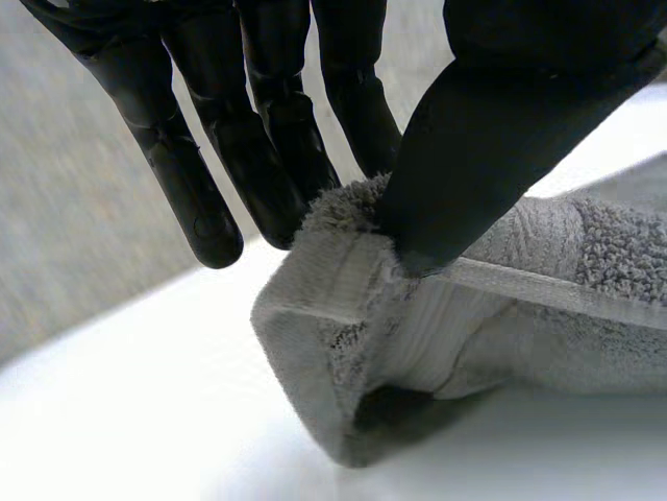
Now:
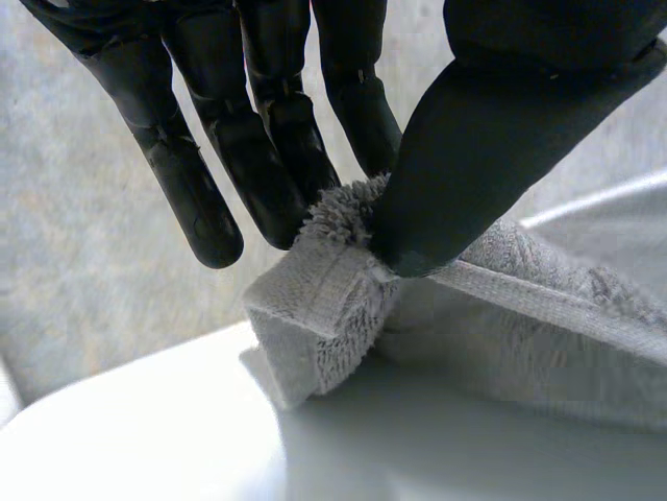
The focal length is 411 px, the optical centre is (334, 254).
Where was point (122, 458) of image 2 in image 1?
[96, 405]
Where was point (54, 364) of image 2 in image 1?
[4, 341]
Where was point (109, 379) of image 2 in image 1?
[60, 346]
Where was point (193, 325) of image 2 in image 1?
[123, 291]
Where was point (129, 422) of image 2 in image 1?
[92, 379]
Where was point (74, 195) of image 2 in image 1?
out of view
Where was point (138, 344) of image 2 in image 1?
[77, 314]
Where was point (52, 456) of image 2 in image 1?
[37, 412]
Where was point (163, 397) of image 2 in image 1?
[113, 357]
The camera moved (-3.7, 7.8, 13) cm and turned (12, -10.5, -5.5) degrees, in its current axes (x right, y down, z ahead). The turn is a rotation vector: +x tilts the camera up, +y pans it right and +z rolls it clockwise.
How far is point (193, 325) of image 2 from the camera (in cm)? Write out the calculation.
In image 1: (123, 291)
Lens distortion: small
With the camera's turn undone = (123, 291) rotated by (-12, 10.5, 5.5) degrees = (199, 358)
Disparity in y = 358 - 325 = 33 px
Pixels from centre = 358 - 254 = 104 px
Depth = (focal length × move down - pixels from centre × move ahead) / disparity = (411 × 7.8 - 104 × 13) / 33 = (3205.8 - 1352) / 33 = 1853.8 / 33 = 56.2 cm
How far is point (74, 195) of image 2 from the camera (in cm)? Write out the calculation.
In image 1: out of view, so can't triangulate
Depth by eye ≈ 50.5 cm
